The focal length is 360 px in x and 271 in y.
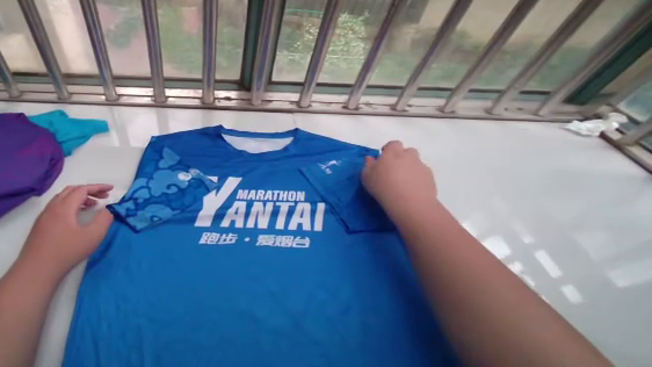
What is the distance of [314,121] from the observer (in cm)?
75.4

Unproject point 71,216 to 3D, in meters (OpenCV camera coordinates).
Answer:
(-0.303, 0.060, 0.404)

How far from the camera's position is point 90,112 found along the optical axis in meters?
0.624

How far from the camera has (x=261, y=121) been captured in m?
0.732

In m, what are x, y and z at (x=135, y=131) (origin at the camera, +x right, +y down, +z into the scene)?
(-0.426, -0.144, 0.746)

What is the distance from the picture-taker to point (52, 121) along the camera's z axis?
0.536m

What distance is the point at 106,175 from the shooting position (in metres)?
0.772

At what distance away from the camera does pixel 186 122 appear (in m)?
0.750

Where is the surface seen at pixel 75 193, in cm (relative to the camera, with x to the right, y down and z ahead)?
(-32.2, 2.7, 43.1)

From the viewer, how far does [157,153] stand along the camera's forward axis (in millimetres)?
585

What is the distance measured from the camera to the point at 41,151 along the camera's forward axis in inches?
18.77

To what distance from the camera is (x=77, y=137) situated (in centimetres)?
55.3
